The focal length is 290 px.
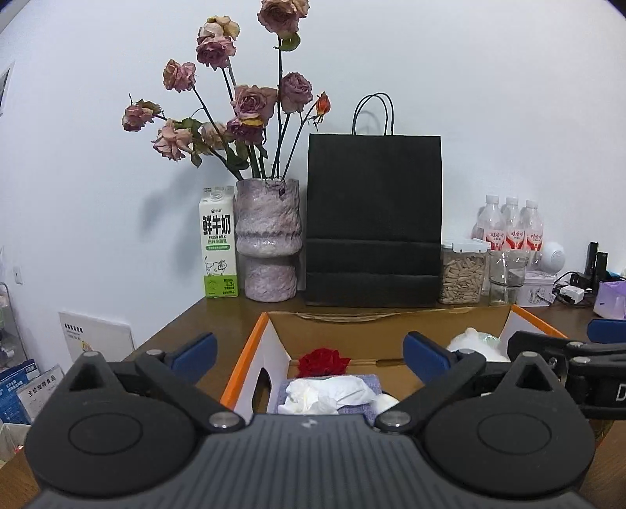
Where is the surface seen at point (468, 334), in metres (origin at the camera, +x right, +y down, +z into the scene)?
(0.157, 0.072, 0.255)

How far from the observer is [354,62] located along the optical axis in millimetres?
561

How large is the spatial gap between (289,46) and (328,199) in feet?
0.930

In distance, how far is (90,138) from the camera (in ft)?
2.211

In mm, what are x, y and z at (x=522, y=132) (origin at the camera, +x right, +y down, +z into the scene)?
(532, -326, 539)

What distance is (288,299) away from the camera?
0.597 metres

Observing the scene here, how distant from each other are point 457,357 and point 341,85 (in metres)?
0.650

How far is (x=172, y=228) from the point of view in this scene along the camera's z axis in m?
0.698

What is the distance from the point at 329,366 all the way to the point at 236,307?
12.09 inches

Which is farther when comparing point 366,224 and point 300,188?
point 300,188

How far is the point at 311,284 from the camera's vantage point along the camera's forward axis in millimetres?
558

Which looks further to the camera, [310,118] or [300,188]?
[300,188]

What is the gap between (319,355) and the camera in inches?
12.04

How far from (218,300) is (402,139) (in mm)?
489

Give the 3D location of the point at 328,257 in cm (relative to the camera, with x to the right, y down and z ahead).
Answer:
(3.4, -0.8, 54.9)

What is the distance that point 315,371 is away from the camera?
29.3cm

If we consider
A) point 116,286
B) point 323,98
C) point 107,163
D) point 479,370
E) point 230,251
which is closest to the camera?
point 479,370

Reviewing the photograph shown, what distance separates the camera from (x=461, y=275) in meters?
0.526

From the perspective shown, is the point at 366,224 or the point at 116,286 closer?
the point at 366,224

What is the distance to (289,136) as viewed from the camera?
1.987 feet

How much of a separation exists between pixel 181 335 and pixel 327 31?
73.0 cm

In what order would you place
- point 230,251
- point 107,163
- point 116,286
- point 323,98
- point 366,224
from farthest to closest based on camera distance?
point 116,286 > point 107,163 > point 230,251 > point 366,224 > point 323,98

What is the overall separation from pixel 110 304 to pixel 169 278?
287 mm
